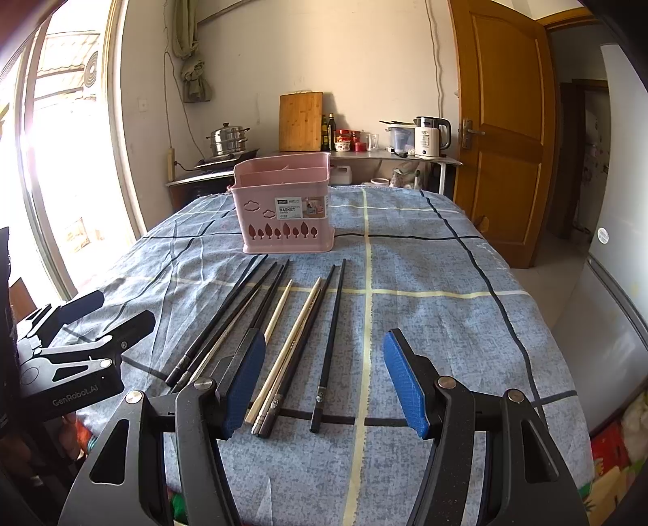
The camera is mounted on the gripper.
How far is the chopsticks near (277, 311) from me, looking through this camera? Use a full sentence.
The estimated depth of the chopsticks near (277, 311) from the camera is 267 mm.
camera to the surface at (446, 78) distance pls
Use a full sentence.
The range from the camera to the surface at (446, 78) is 1171 mm.
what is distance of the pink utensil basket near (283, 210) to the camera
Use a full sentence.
The image puts the pink utensil basket near (283, 210) at a depth of 351 mm.
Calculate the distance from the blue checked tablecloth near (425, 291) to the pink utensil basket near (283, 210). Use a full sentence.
The distance from the blue checked tablecloth near (425, 291) to the pink utensil basket near (283, 210) is 223 mm.
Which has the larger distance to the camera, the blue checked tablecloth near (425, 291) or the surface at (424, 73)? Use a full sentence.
Between the blue checked tablecloth near (425, 291) and the surface at (424, 73), the object deeper in the scene is the surface at (424, 73).
